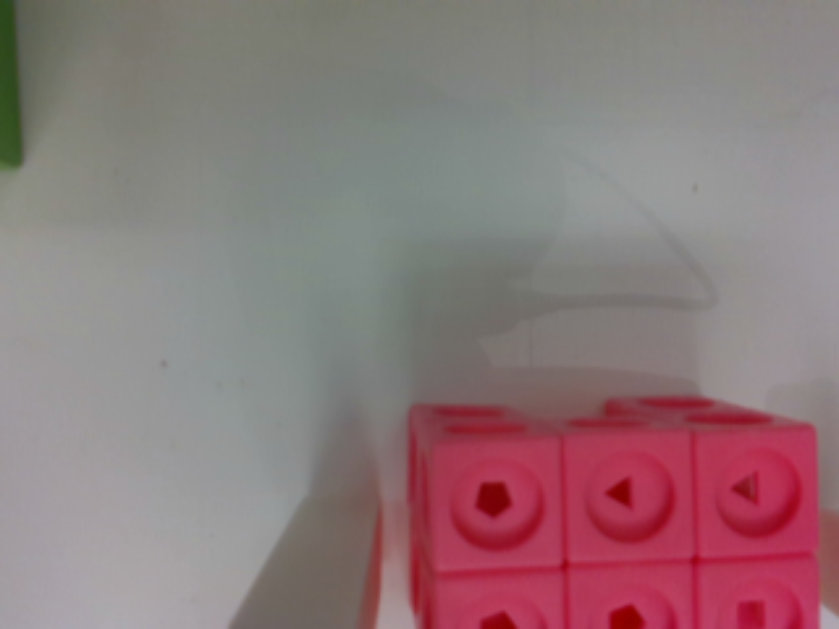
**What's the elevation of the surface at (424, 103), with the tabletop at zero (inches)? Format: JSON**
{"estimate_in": 0.0}

